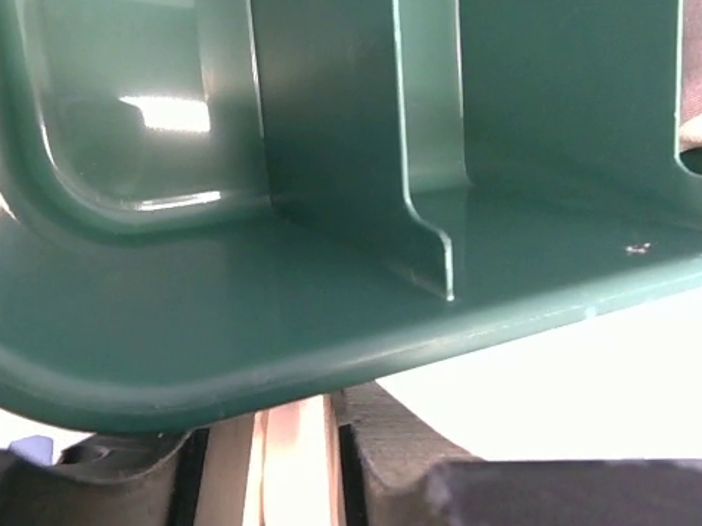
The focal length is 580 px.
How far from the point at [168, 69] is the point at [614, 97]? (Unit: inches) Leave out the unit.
3.7
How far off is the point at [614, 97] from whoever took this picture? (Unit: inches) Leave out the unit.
4.5
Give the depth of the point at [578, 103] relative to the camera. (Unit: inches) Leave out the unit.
4.9
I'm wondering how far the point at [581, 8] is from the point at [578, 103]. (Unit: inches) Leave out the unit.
0.8
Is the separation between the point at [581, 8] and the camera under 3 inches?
Nope.
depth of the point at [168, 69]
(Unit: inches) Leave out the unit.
5.0
